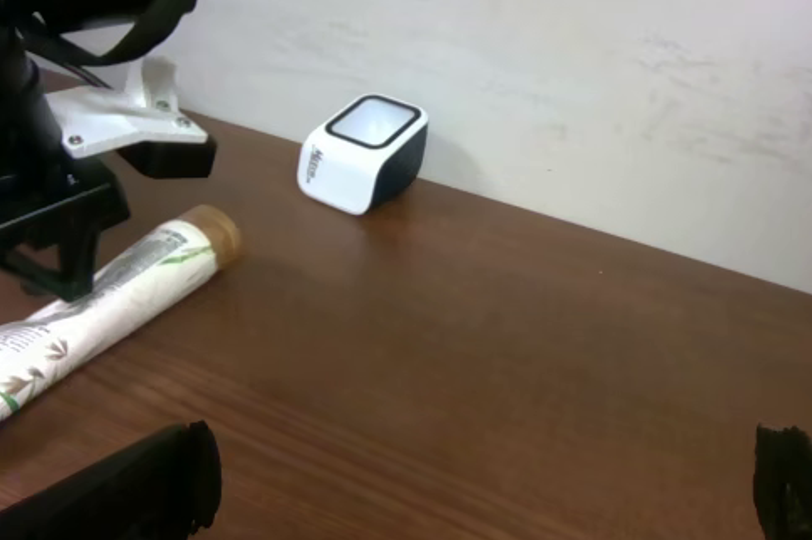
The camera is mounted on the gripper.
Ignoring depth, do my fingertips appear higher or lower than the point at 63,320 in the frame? Lower
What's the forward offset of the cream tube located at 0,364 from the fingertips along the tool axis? 14.8cm
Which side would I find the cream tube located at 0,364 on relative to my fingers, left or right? Left
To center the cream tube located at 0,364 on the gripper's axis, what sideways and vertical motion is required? 23.4cm left and 8.7cm down
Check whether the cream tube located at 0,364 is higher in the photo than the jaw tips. Yes
